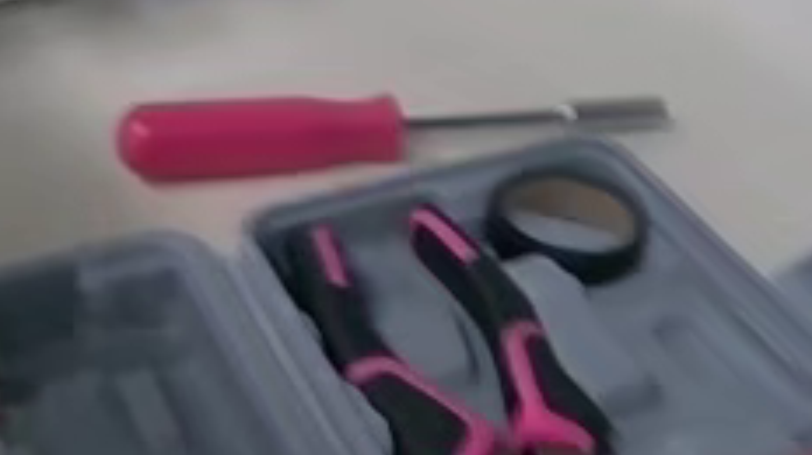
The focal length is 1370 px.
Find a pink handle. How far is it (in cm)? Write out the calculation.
Pixel: (176, 138)
Edge pixels: (117, 144), (403, 129)
Size in pixels = sqrt((403 - 117)**2 + (144 - 129)**2) = 286 px
Physical size ~ 8.4 cm
Depth = focal length * physical size / size in pixels = 1370 * 8.4 / 286 = 40.2 cm
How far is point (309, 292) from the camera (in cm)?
34.4
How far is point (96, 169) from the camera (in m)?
0.412
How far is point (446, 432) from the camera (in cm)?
30.4
